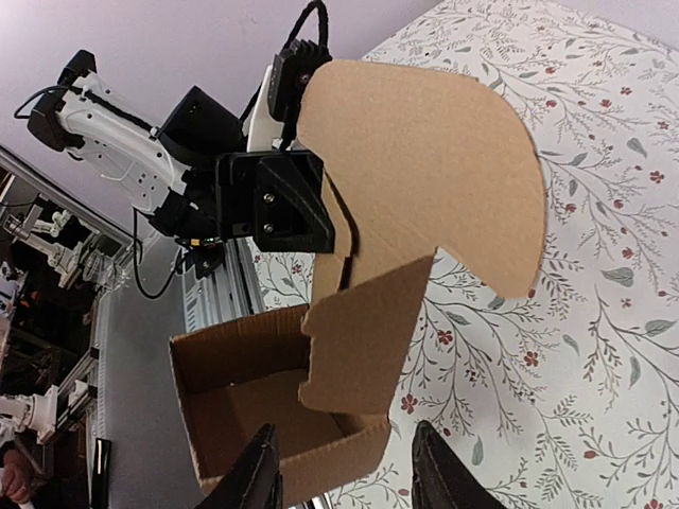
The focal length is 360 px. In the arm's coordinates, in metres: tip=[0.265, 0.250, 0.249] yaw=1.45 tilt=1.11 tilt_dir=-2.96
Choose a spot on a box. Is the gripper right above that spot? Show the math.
Box: pixel (300, 355)
Where the gripper would land: (490, 445)
Error right in the image ≈ -0.099 m
Error up in the image ≈ 0.071 m
Image right, in the arm's axes = (cos(yaw), sin(yaw)) = (cos(1.45), sin(1.45)) = (0.121, 0.993)
Image up, in the arm's axes = (-sin(yaw), cos(yaw)) = (-0.993, 0.121)
Move = error right · image right + error up · image up = -0.099 · (0.121, 0.993) + 0.071 · (-0.993, 0.121) = (-0.082, -0.090) m
Target = tip + move = (0.265, 0.250) + (-0.082, -0.090) = (0.183, 0.160) m
Distance to move = √((-0.082)² + (-0.090)²) = 0.122 m
Lined up (within 0.02 m)? 0.122 ≥ 0.02, so no
